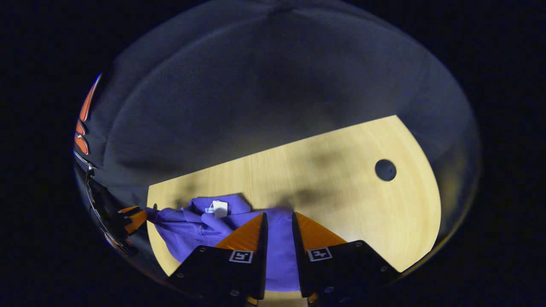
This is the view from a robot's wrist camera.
the table at [332, 170] depth value: 27.0 cm.
the garment at [188, 230] depth value: 24.7 cm.
the tag at [220, 207] minus point [307, 227] depth: 18.8 cm.
camera-to-point [230, 188] distance: 33.0 cm.
